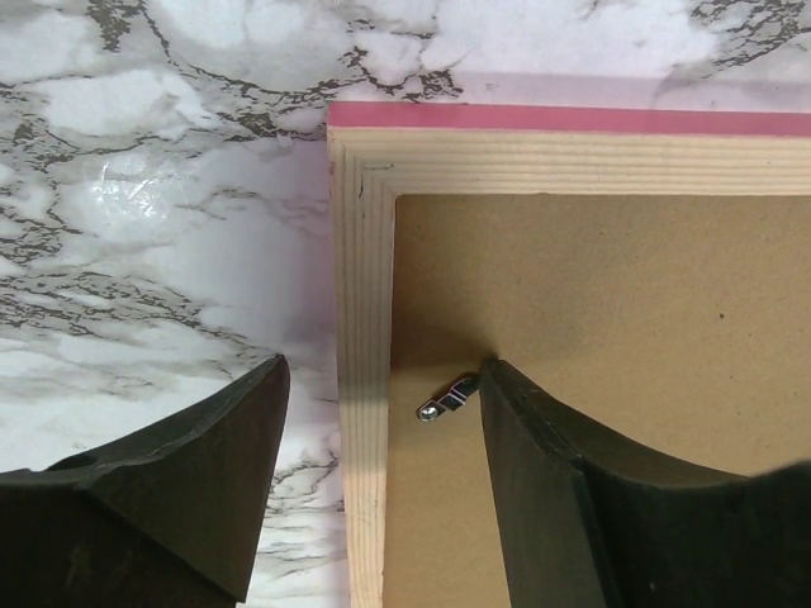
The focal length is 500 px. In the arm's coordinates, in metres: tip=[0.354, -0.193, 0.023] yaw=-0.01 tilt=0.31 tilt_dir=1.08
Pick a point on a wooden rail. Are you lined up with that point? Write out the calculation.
Wooden rail: at (361, 317)
Going straight down, the gripper lands at: (387, 372)
Gap right in the picture ≈ -0.007 m
Gap up in the picture ≈ 0.027 m
Picture right, in the arm's axes = (cos(yaw), sin(yaw)) = (cos(-0.01), sin(-0.01)) = (1.000, -0.010)
Picture up, in the arm's axes = (-sin(yaw), cos(yaw)) = (0.010, 1.000)
Move = gap right × picture right + gap up × picture up = -0.007 × (1.000, -0.010) + 0.027 × (0.010, 1.000) = (-0.007, 0.027) m
Goal = tip + move = (0.354, -0.193) + (-0.007, 0.027) = (0.347, -0.166) m
Distance to move = √((-0.007)² + 0.027²) = 0.028 m
Lined up (within 0.02 m)? 0.028 ≥ 0.02, so no
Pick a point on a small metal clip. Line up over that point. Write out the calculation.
Small metal clip: at (446, 399)
Going straight down, the gripper lands at: (387, 372)
Gap right in the picture ≈ 0.018 m
Gap up in the picture ≈ -0.012 m
Picture right, in the arm's axes = (cos(yaw), sin(yaw)) = (cos(-0.01), sin(-0.01)) = (1.000, -0.010)
Picture up, in the arm's axes = (-sin(yaw), cos(yaw)) = (0.010, 1.000)
Move = gap right × picture right + gap up × picture up = 0.018 × (1.000, -0.010) + (-0.012) × (0.010, 1.000) = (0.018, -0.012) m
Goal = tip + move = (0.354, -0.193) + (0.018, -0.012) = (0.372, -0.205) m
Distance to move = √(0.018² + (-0.012)²) = 0.022 m
Lined up already (within 0.02 m)? 0.022 ≥ 0.02, so no
